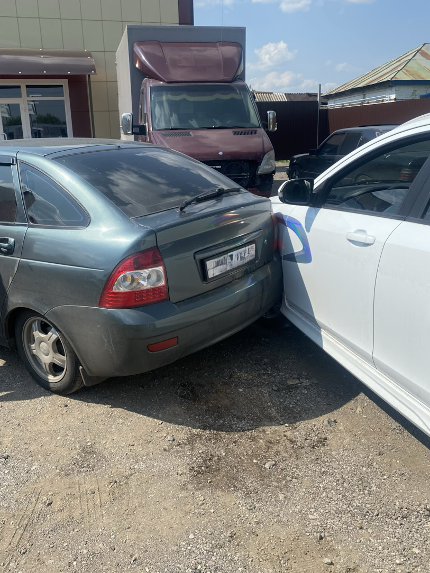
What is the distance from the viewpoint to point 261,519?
236cm

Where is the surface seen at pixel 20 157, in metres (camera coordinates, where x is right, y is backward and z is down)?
(-1.36, -3.48, -0.90)

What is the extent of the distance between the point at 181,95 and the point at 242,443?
23.2 feet

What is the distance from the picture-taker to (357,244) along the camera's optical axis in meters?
2.86

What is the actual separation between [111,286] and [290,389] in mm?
1451

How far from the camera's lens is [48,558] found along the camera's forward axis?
218 cm

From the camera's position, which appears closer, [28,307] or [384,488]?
[384,488]

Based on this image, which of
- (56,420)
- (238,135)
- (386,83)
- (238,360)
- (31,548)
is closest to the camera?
(31,548)

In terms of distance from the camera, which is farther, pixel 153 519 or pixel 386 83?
pixel 386 83

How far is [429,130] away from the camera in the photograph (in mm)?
2609

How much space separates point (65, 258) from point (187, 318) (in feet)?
2.74

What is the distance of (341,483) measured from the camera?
2570mm

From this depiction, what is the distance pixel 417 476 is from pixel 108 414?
1.86 metres

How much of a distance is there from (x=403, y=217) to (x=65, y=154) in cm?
224

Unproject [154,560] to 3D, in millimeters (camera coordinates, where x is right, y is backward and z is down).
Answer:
(-262, -2155, 1179)

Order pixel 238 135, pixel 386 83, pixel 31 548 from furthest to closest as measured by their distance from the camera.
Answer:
pixel 386 83 → pixel 238 135 → pixel 31 548

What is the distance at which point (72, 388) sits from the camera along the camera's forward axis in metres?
3.36

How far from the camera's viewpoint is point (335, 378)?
11.8ft

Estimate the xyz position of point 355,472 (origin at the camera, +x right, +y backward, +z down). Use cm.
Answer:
(74, -265, 98)

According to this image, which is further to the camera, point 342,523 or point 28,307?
point 28,307

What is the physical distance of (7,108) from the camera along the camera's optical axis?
16.3m

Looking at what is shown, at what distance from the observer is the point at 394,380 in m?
2.64

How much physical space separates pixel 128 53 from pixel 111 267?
8.09m
